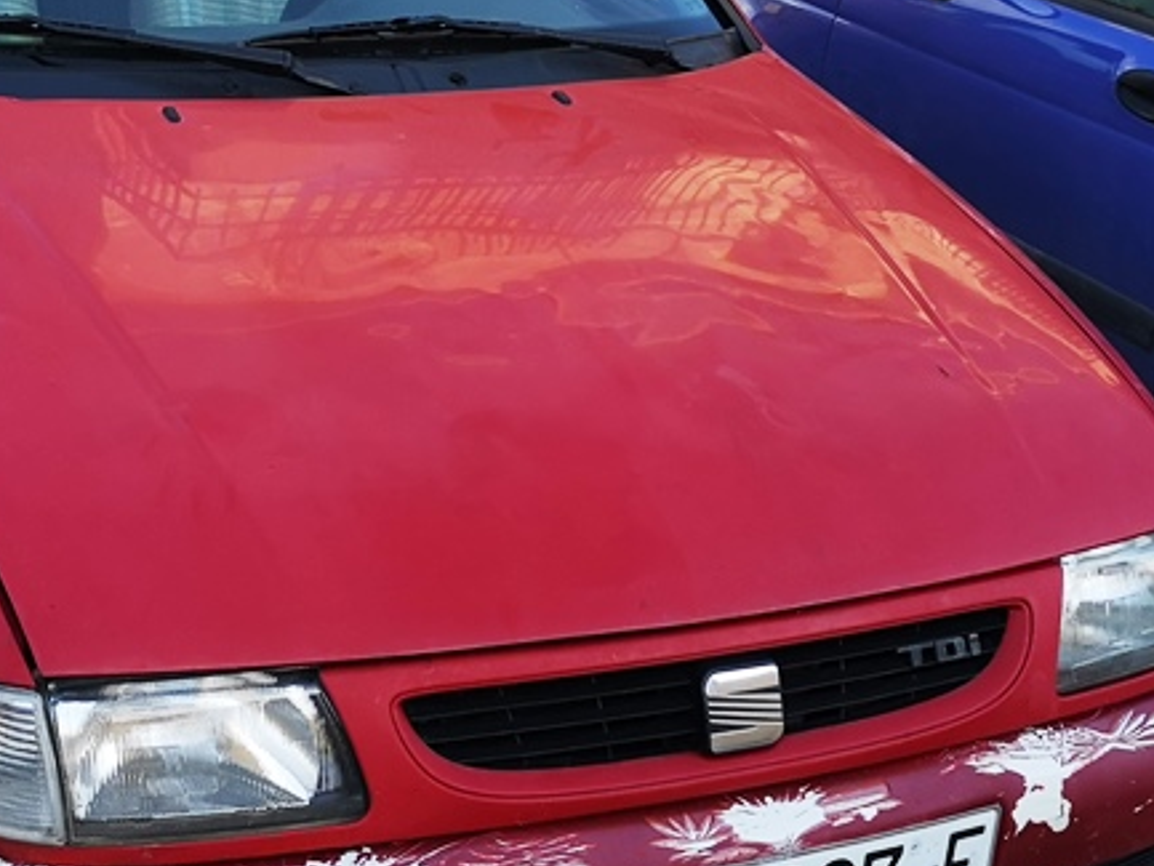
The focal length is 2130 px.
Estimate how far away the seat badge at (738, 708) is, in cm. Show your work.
Endpoints: (742, 665), (742, 753)
Physical span ≈ 7.9 cm
Span in the image = 753 - 665 = 88 px
Distance from the camera = focal length · physical span / span in the image = 2130 · 7.9 / 88 = 191.2 cm
